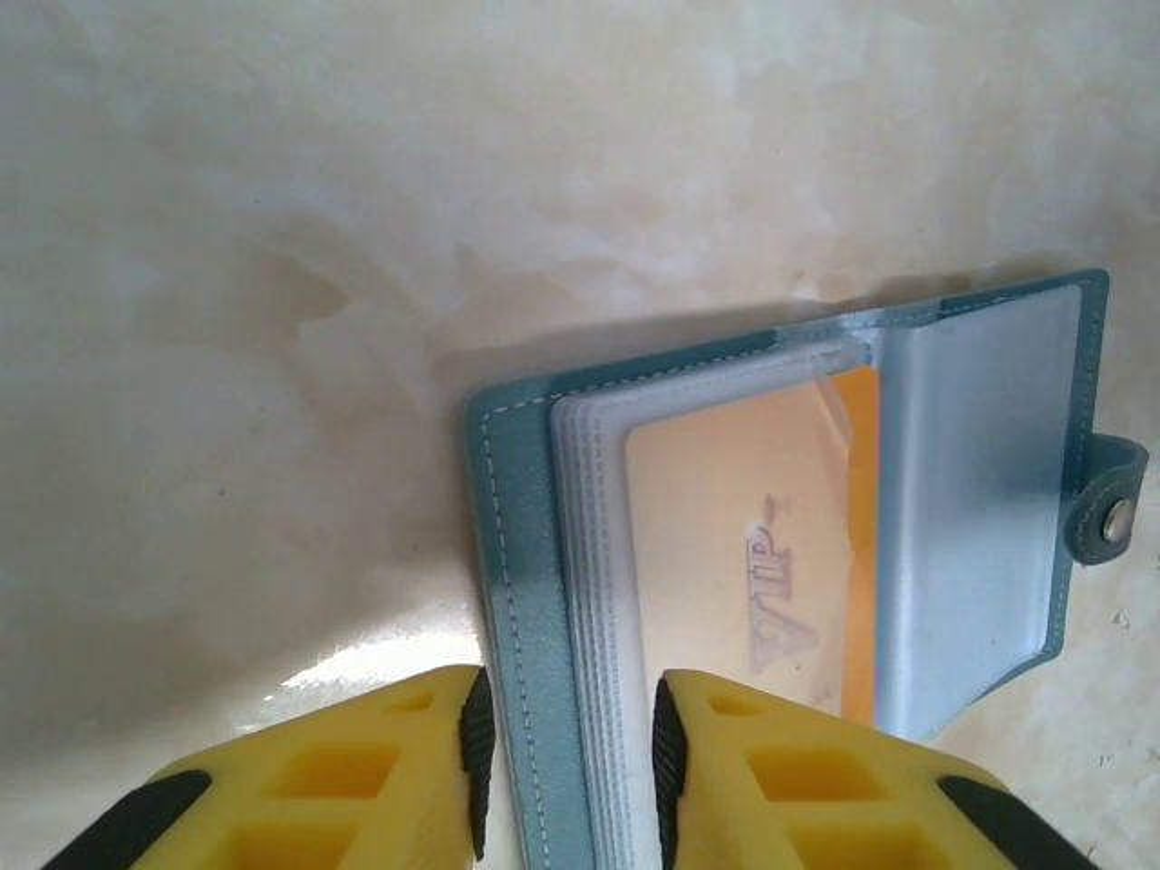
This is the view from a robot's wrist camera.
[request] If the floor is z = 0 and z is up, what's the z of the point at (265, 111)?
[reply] Its height is 0 mm.
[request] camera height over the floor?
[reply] It's 98 mm up.
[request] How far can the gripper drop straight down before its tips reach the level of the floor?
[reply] I'd estimate 25 mm.
